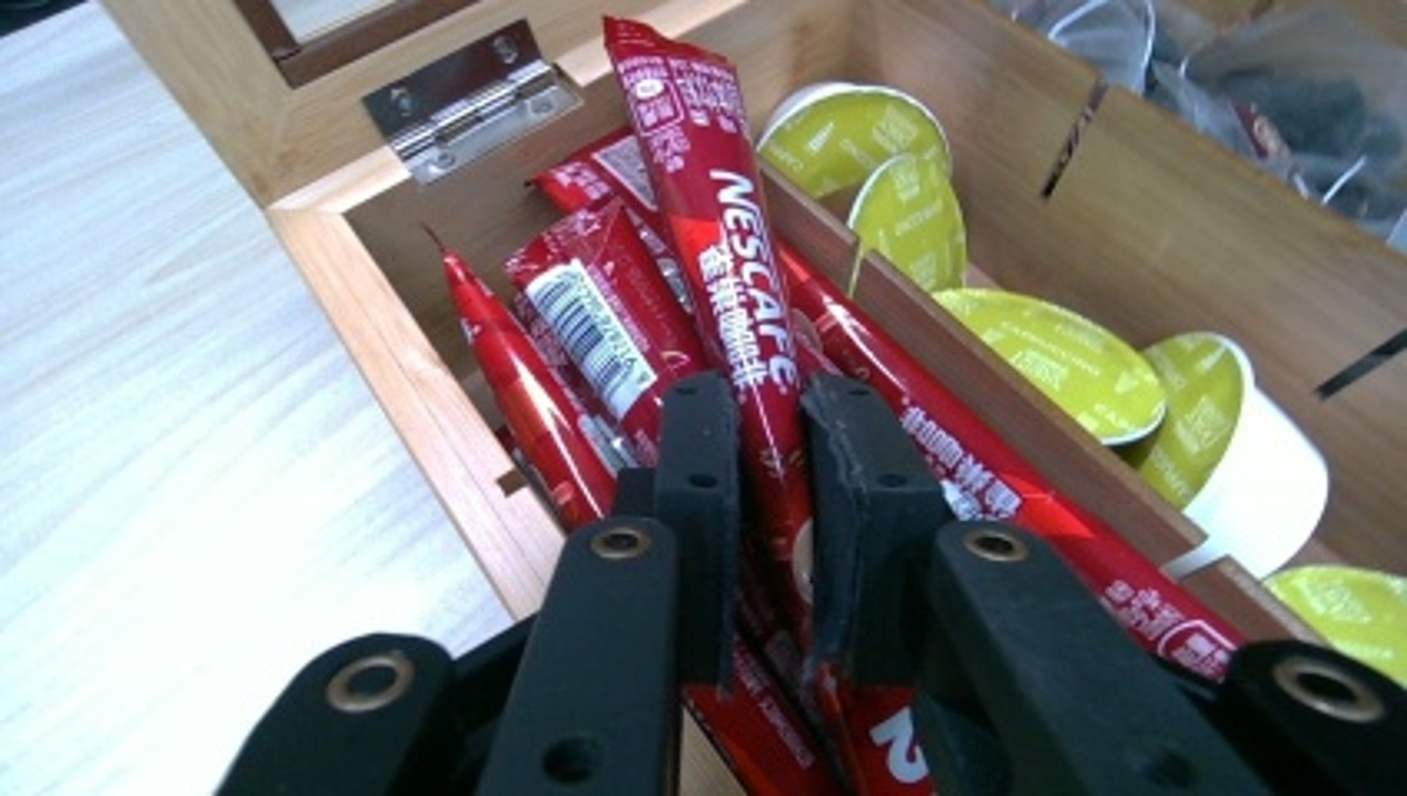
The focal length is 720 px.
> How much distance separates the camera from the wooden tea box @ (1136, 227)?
Somewhere near 15.7 centimeters.
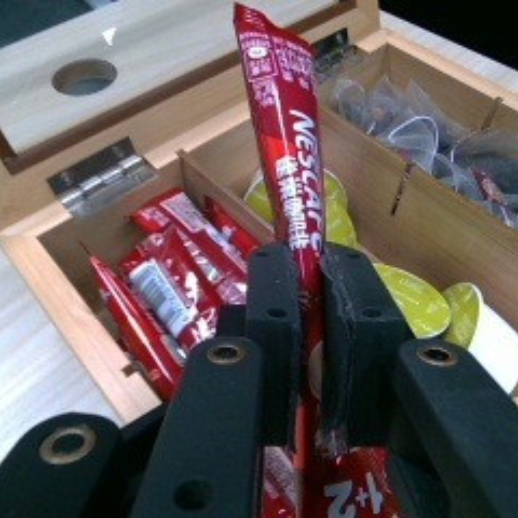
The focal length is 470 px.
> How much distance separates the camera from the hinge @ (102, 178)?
Somewhere near 19.5 centimeters.
